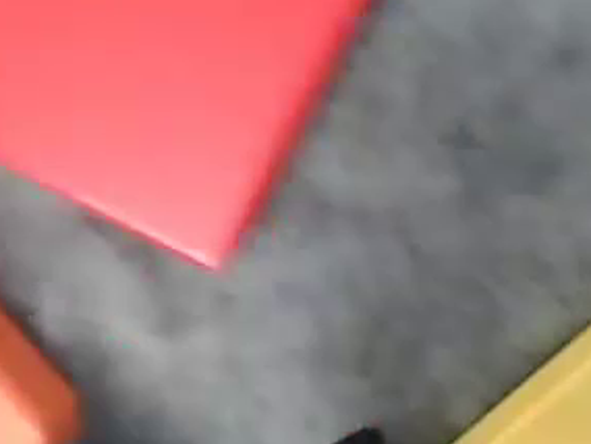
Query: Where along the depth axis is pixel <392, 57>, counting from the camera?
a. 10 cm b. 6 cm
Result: a.
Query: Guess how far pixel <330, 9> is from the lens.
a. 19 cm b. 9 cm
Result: b.
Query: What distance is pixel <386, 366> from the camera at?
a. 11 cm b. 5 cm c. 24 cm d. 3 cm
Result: a.
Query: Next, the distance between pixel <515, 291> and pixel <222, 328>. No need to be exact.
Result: 4 cm
